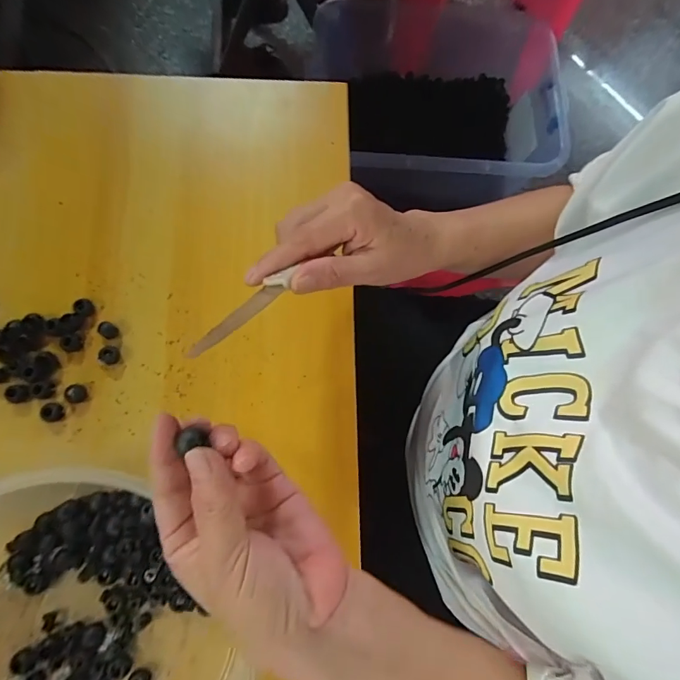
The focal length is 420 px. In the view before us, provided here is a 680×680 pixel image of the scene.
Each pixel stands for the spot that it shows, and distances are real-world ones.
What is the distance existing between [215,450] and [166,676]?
24.2 centimetres

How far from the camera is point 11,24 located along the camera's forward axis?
1.094 meters

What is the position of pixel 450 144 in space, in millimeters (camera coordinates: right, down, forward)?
(288, -507, 1067)

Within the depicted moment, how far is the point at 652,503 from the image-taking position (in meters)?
0.174

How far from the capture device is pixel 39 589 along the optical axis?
1.077 ft

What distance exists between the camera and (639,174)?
25.1 cm

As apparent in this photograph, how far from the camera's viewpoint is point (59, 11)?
1146mm

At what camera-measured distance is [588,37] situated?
1.193 m

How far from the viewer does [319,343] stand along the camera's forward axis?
0.366 meters

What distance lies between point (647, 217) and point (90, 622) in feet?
1.536

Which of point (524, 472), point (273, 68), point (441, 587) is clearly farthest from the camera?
point (273, 68)

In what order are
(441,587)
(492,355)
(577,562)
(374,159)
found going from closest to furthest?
(577,562) < (492,355) < (441,587) < (374,159)

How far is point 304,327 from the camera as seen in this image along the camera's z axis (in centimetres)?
36.5

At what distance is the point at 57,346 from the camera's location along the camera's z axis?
36.4 centimetres

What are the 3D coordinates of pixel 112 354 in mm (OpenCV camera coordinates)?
(-189, 11, 363)

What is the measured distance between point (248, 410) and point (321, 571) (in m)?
0.171

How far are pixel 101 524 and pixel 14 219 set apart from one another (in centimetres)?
27.8

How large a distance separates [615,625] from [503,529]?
68mm

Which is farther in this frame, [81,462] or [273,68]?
[273,68]

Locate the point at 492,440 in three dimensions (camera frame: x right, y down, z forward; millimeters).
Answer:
(98, 64, 270)

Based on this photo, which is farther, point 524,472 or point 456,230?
point 456,230

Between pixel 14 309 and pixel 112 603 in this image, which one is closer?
pixel 112 603

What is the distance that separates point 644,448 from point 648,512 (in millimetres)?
26
